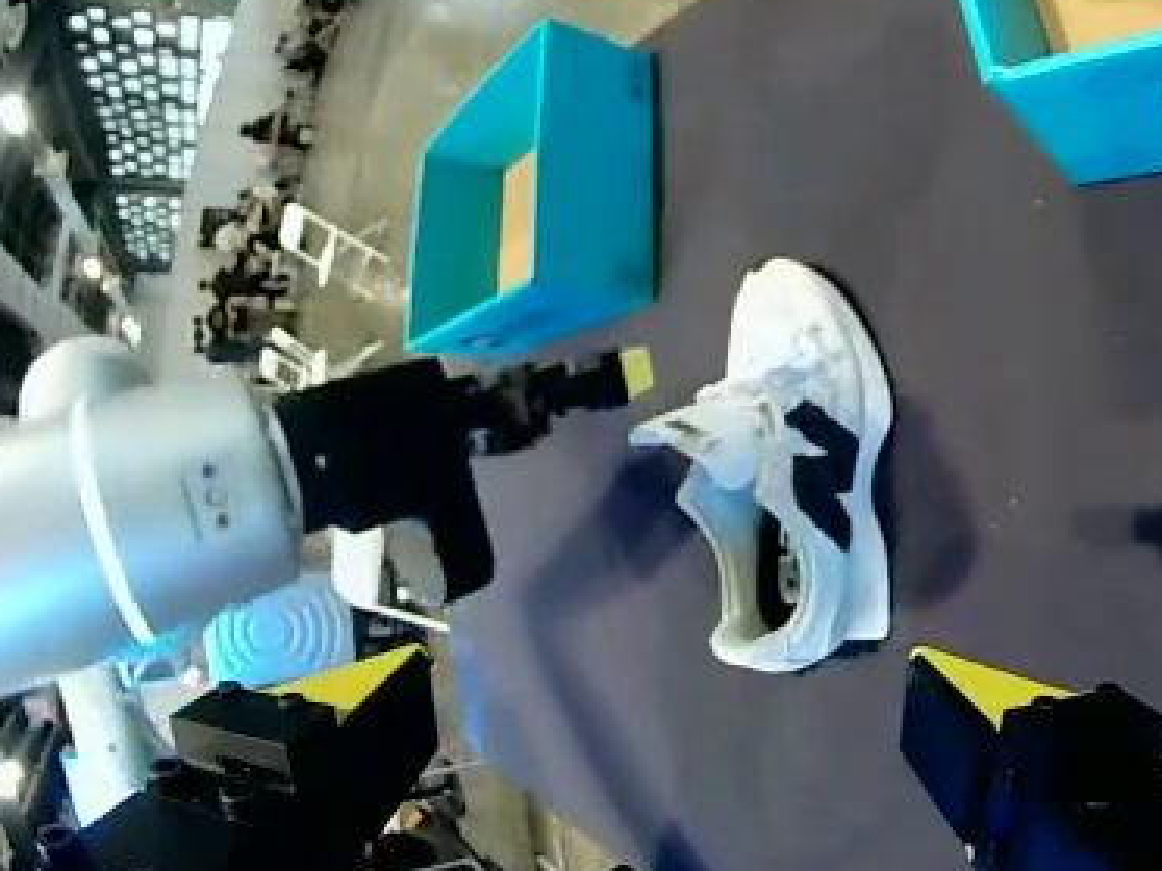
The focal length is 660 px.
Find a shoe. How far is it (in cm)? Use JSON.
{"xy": [785, 466], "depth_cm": 40.3}
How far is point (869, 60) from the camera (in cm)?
44.9
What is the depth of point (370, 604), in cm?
189.2
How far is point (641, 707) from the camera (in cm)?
64.7
